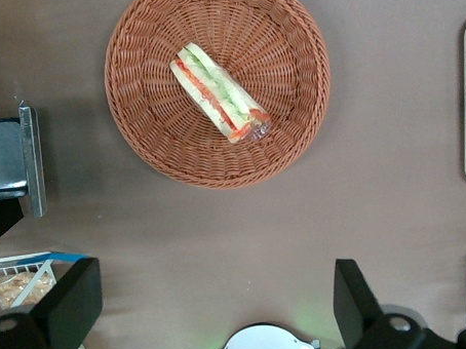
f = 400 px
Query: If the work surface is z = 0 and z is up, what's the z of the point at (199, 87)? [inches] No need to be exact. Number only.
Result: 3
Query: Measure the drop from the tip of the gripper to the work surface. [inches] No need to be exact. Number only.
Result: 17
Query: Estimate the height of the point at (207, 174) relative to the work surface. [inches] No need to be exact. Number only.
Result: 2
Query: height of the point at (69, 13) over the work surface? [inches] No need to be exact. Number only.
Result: 0
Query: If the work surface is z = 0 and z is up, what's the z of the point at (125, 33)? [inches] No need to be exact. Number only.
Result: 2
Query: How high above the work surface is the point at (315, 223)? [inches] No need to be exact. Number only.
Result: 0
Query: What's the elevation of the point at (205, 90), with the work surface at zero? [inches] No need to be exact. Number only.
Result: 3
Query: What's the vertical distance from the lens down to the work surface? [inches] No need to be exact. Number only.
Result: 22
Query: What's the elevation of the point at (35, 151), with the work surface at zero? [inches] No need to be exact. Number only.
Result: 3
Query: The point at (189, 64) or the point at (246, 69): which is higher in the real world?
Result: point at (189, 64)
